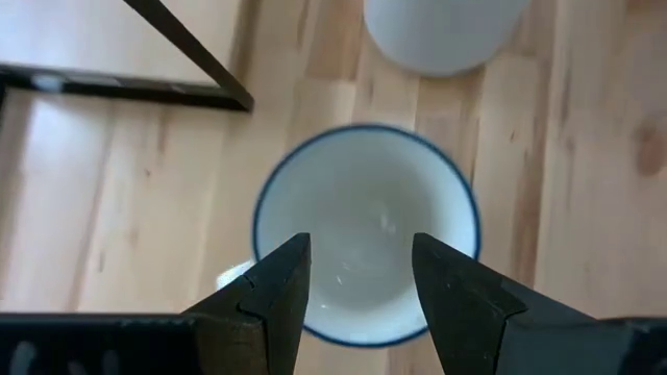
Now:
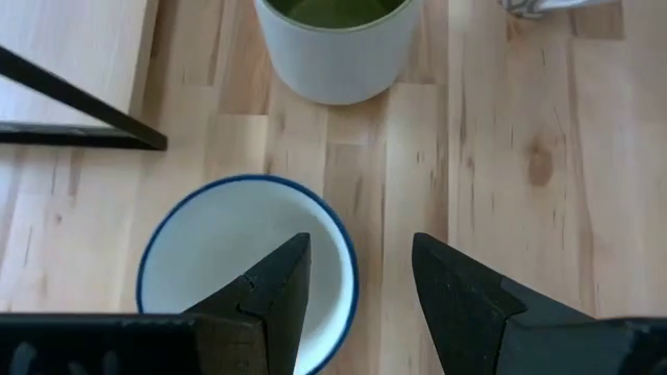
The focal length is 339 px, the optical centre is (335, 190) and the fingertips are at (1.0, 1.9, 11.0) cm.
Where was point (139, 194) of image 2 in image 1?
[223, 156]
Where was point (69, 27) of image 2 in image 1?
out of view
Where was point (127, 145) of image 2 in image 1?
[215, 104]
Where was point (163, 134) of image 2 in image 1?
[251, 96]
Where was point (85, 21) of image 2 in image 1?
out of view
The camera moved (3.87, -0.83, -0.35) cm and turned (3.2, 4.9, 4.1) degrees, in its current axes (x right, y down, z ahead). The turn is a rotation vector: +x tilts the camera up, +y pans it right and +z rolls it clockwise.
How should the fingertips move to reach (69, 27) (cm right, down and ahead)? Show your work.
Same point in image 1: out of view, so can't triangulate
Depth: about 21.4 cm
Right of the camera: about -17.1 cm
Down from the camera: about -10.5 cm
From the fingertips = (right, down, depth) - fingertips = (-17.1, -10.5, 21.4) - (1.0, 1.9, 11.0) = (-18.1, -12.4, 10.4) cm
Between the fingers? no
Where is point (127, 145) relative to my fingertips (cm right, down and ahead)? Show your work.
Same point in image 1: (215, 104)
Lens distortion: small
Without the rotation = (215, 104) rotated by (-3.2, -4.9, -4.1) degrees = (178, 131)
Shift in x = 178 - 127 = 51 px
Pixels from centre = 178 - 335 = -157 px
Depth = (focal length * move right - pixels from centre * move ahead) / shift = (339 * 3.87 - (-157) * (-0.35)) / 51 = (1311.93 - 54.95) / 51 = 1256.98 / 51 = 24.6 cm
Right of the camera: about -15.2 cm
Down from the camera: about -3.4 cm
From the fingertips = (right, down, depth) - fingertips = (-15.2, -3.4, 24.6) - (1.0, 1.9, 11.0) = (-16.2, -5.3, 13.6) cm
Between the fingers? no
